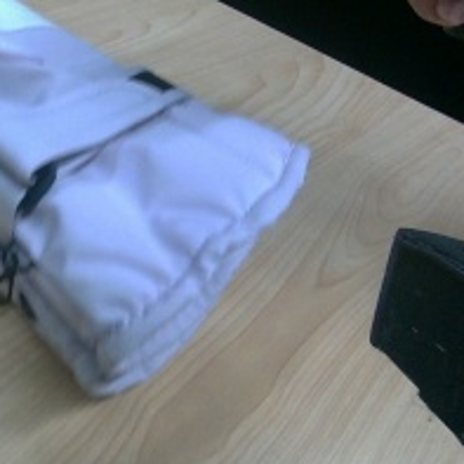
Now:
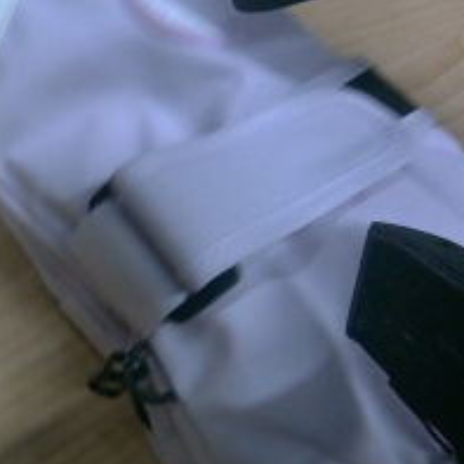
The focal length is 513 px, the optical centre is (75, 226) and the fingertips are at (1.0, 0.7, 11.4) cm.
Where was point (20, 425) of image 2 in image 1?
out of view
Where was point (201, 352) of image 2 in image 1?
[44, 228]
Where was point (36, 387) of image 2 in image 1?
out of view
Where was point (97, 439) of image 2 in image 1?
[7, 353]
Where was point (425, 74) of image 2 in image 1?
[235, 99]
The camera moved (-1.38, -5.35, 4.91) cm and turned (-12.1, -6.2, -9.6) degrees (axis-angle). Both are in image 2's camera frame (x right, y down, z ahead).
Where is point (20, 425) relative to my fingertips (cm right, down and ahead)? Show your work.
Same point in image 1: out of view, so can't triangulate
Depth by eye ≈ 13.4 cm
Right of the camera = (x - centre x) · depth / focal length = (20 - 75) · 13.4 / 513 = -1.4 cm
Down from the camera = (y - centre y) · depth / focal length = (425 - 226) · 13.4 / 513 = 5.2 cm
Offset = (right, down, depth) - fingertips = (-1.4, 5.2, 13.4) - (1.0, 0.7, 11.4) = (-2.4, 4.5, 2.0) cm
Between the fingers? no
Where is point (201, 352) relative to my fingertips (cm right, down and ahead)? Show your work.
Same point in image 1: (44, 228)
Lens distortion: small
Corrected for the turn = (44, 228) rotated by (12.1, 6.2, 9.6) degrees = (109, 118)
Shift in y = 118 - 352 = -234 px
Pixels from centre = 118 - 226 = -108 px
Depth = (focal length · move down - pixels from centre · move ahead) / shift = (513 · (-5.35) - (-108) · 4.91) / (-234) = (-2744.55 - (-530.28)) / (-234) = -2214.27 / (-234) = 9.5 cm
Right of the camera = (x - centre x) · depth / focal length = (201 - 75) · 9.5 / 513 = 2.3 cm
Down from the camera = (y - centre y) · depth / focal length = (352 - 226) · 9.5 / 513 = 2.3 cm
Offset = (right, down, depth) - fingertips = (2.3, 2.3, 9.5) - (1.0, 0.7, 11.4) = (1.3, 1.6, -1.9) cm
Between the fingers? yes
